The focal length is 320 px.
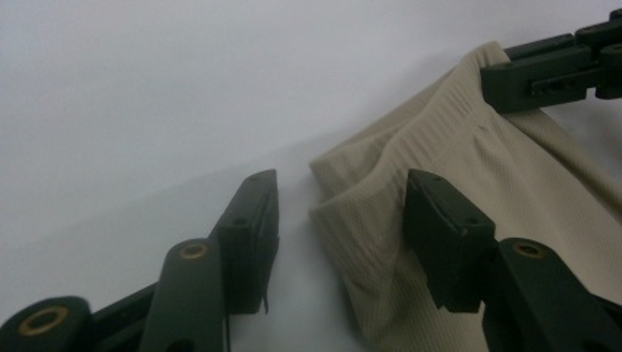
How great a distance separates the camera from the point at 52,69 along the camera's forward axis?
0.111 metres

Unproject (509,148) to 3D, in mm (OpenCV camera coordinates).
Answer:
(93, -13, 149)

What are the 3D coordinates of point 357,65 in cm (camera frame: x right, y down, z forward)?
(2.2, -5.4, 15.5)

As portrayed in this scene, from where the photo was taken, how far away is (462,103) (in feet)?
0.469

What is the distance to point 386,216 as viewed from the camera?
0.311 ft

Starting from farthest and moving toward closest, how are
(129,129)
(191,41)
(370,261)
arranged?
(191,41)
(129,129)
(370,261)

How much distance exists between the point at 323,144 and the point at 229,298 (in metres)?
0.074

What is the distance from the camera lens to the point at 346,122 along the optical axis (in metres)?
0.138

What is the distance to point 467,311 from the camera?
74 millimetres

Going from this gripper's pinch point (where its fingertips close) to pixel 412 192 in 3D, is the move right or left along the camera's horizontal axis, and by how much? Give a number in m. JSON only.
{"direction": "right", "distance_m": 0.019}

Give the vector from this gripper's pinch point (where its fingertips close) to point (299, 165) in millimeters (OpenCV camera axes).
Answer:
(-14, -12, 9)

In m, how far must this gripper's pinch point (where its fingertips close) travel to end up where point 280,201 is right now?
0.020

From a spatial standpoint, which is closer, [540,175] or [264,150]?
[264,150]

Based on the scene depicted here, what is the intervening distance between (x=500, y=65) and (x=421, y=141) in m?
0.075

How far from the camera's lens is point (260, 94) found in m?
0.132

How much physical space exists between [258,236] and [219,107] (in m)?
0.069

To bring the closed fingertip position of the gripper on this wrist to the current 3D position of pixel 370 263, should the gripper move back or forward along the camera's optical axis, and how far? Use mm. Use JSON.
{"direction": "back", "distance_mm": 24}

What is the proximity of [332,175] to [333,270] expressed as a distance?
0.029 meters

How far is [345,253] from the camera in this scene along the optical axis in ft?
0.295

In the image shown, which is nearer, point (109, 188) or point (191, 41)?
point (109, 188)

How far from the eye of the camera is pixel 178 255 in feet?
0.210

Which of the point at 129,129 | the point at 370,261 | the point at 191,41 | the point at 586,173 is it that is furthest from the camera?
the point at 586,173

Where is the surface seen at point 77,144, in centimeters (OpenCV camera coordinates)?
(-7.6, -1.0, 10.3)

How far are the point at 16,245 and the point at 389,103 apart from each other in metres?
0.144

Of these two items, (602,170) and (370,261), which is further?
(602,170)

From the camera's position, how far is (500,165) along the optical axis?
13.5 centimetres

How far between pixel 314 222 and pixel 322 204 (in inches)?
0.47
